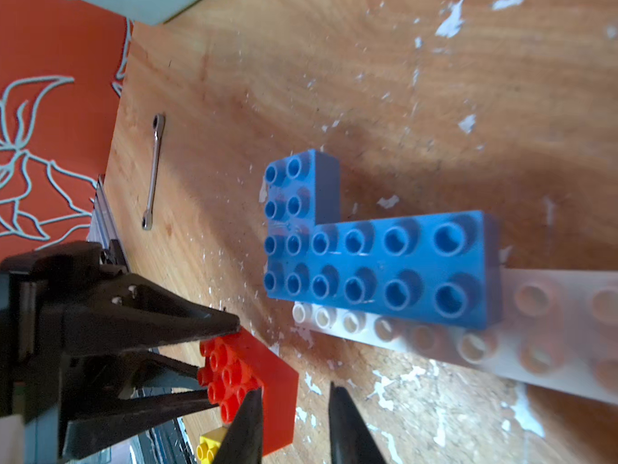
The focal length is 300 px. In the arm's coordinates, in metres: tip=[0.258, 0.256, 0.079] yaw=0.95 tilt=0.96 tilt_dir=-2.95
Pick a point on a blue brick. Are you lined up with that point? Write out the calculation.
Blue brick: pixel (414, 267)
Spot straight below the gripper: (405, 364)
Gap right in the picture ≈ 0.028 m
Gap up in the picture ≈ 0.041 m
Picture right, in the arm's axes = (cos(yaw), sin(yaw)) = (cos(0.95), sin(0.95)) = (0.582, 0.813)
Picture up, in the arm's axes = (-sin(yaw), cos(yaw)) = (-0.813, 0.582)
Move = gap right × picture right + gap up × picture up = 0.028 × (0.582, 0.813) + 0.041 × (-0.813, 0.582) = (-0.017, 0.047) m
Target = tip + move = (0.258, 0.256) + (-0.017, 0.047) = (0.241, 0.303) m
Length of the move = √((-0.017)² + 0.047²) = 0.050 m
Lined up (within 0.02 m)? 0.050 ≥ 0.02, so no
